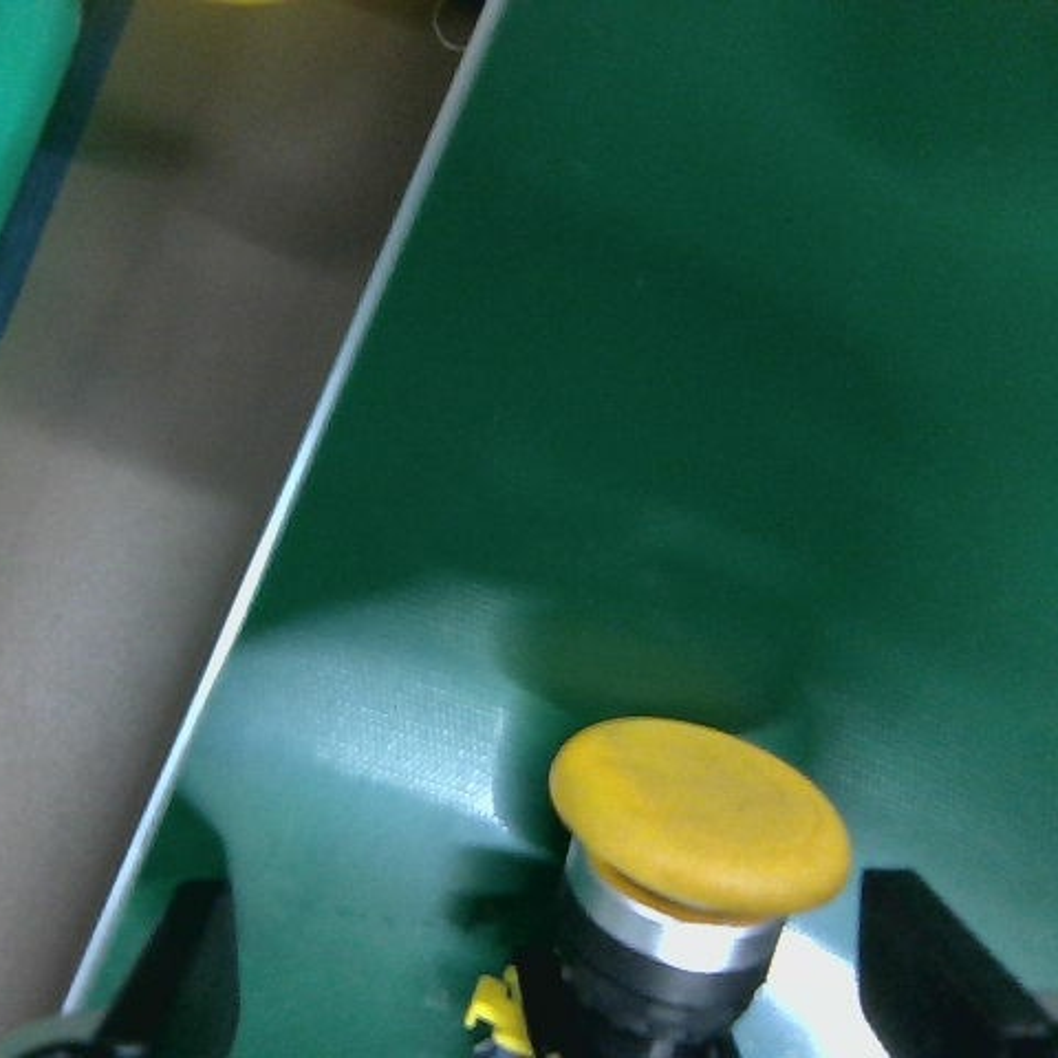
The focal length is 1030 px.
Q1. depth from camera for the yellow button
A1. about 13.3 cm

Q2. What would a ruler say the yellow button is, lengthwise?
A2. about 4.0 cm

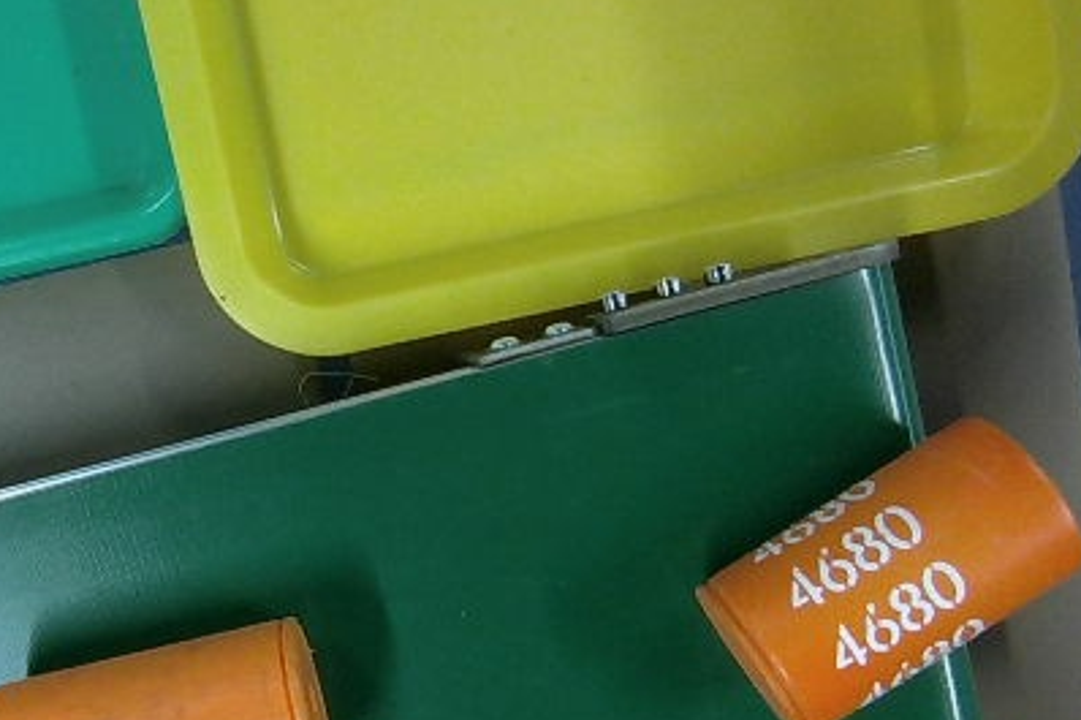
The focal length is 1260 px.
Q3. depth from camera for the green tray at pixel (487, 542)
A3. about 33.9 cm

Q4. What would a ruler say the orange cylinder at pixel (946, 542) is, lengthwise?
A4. about 9.0 cm

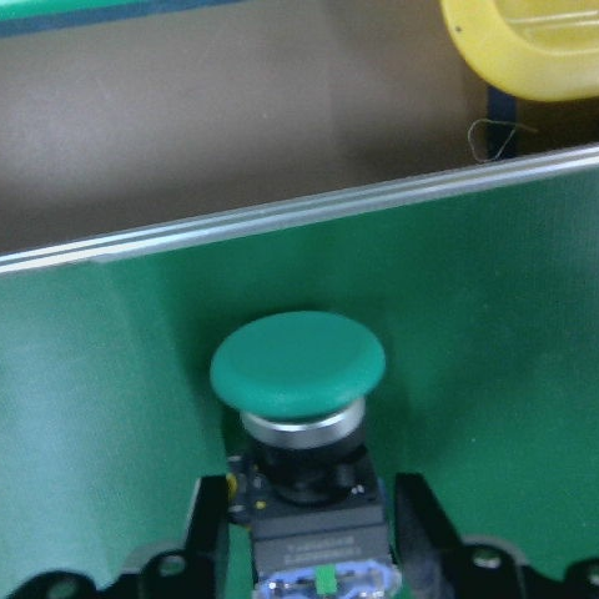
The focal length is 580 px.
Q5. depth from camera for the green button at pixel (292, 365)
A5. about 13.2 cm

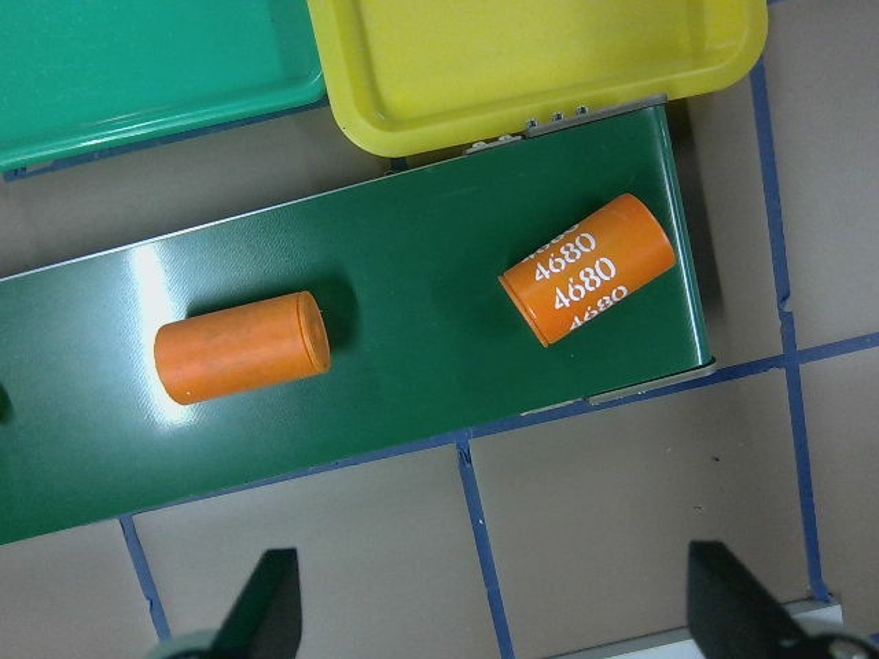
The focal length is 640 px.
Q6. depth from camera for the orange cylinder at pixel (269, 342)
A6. about 33.7 cm

